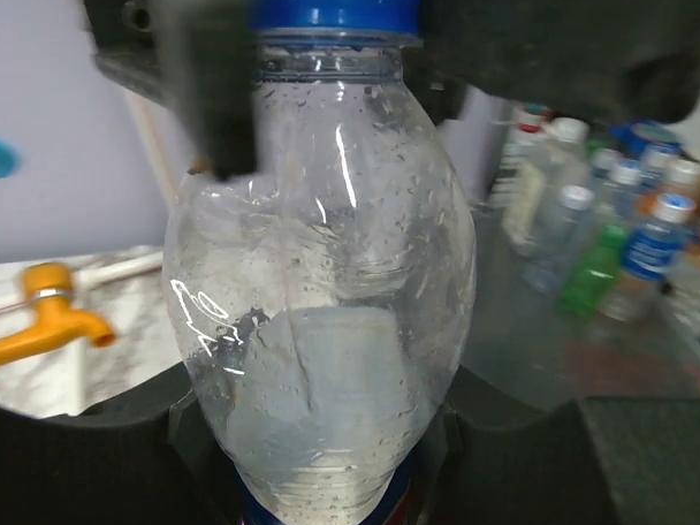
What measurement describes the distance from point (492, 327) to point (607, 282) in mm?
173

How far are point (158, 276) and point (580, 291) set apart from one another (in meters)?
0.68

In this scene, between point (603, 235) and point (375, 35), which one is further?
point (603, 235)

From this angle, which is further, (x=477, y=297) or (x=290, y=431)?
(x=477, y=297)

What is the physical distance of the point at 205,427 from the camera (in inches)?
3.14

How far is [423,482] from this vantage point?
0.08 m

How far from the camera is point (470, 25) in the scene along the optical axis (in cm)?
6.7

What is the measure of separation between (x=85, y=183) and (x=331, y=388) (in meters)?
0.83

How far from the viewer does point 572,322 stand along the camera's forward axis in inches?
27.14

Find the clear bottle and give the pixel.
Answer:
[322, 286]

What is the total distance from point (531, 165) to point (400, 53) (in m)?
0.71

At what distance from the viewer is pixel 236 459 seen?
81 mm

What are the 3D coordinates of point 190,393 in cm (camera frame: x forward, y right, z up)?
(8.1, -2.9, -2.4)

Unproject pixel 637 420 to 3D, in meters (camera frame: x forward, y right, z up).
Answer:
(0.034, 0.022, -0.012)

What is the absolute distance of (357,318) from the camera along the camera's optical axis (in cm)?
7.5

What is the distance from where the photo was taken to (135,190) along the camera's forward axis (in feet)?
2.55

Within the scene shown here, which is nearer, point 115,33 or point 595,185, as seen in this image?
point 115,33

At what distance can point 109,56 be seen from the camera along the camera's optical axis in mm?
83
